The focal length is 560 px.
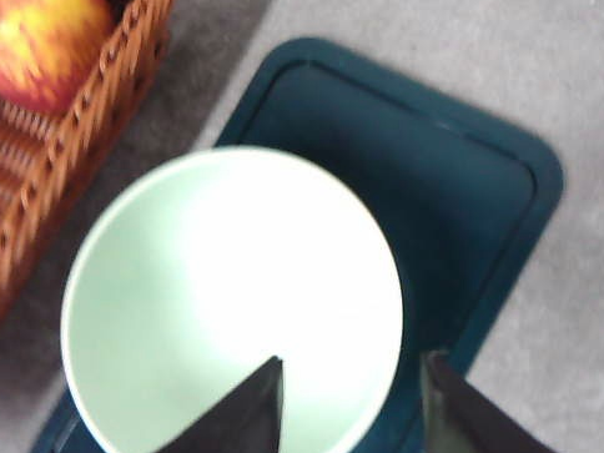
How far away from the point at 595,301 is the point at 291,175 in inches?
5.82

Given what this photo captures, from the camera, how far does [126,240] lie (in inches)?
9.54

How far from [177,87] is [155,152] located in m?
0.037

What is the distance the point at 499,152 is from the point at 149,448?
0.199 meters

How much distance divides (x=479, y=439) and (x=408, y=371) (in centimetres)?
17.4

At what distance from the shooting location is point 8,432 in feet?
0.968

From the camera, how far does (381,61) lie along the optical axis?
285 millimetres

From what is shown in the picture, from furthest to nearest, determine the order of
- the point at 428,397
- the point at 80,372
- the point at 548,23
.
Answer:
the point at 548,23 > the point at 80,372 > the point at 428,397

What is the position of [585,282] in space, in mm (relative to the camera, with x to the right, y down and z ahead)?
(128, 25, 246)

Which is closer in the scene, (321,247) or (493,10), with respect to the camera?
(321,247)

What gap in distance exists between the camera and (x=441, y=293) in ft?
0.842

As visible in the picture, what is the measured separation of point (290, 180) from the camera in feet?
0.742

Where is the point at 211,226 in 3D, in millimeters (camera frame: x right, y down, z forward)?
(-40, 0, 255)

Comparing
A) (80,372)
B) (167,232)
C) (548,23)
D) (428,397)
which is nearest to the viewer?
(428,397)

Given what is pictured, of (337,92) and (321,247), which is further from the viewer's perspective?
(337,92)

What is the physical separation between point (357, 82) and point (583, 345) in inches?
6.40

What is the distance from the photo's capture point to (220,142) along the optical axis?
292mm

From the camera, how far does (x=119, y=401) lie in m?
0.234

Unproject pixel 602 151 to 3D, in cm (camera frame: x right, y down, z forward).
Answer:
(14.0, -3.5, 25.5)

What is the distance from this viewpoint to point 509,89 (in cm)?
26.9

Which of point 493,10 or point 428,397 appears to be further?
point 493,10

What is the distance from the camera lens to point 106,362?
23.8 centimetres

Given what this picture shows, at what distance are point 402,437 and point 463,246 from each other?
3.59 inches
